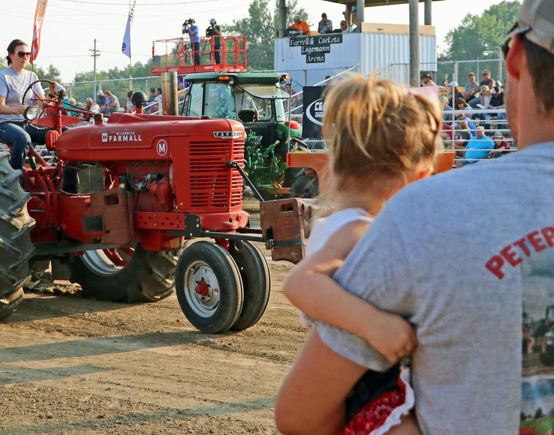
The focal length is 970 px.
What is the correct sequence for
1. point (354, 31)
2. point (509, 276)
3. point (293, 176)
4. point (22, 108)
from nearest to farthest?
point (509, 276) < point (22, 108) < point (293, 176) < point (354, 31)

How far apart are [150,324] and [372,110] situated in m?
6.05

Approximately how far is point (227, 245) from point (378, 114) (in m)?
5.68

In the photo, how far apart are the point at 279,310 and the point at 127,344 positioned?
1.63 m

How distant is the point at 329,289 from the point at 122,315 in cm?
656

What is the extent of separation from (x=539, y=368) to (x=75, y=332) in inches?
243

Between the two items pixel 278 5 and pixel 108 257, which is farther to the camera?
pixel 278 5

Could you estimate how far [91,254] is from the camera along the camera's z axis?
8.69 meters

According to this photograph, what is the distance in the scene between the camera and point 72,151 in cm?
803

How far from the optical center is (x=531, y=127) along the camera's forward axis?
1460mm

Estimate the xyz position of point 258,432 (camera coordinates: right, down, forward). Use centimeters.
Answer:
(-9, 106, 476)

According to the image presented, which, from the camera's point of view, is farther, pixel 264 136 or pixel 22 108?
pixel 264 136

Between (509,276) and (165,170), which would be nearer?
(509,276)

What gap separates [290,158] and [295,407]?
5721 millimetres

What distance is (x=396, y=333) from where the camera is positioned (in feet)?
4.54

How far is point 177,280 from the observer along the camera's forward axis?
7241 millimetres

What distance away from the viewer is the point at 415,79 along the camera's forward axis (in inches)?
713

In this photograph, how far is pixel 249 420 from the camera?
195 inches

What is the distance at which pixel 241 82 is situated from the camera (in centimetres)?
1630

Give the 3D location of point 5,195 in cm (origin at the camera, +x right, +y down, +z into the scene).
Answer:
(-202, -17, 722)

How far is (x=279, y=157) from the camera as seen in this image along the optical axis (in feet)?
53.2

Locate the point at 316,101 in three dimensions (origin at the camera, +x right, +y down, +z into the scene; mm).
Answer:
(794, -2312, 19518)

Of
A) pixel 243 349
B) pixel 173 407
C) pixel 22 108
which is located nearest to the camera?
pixel 173 407
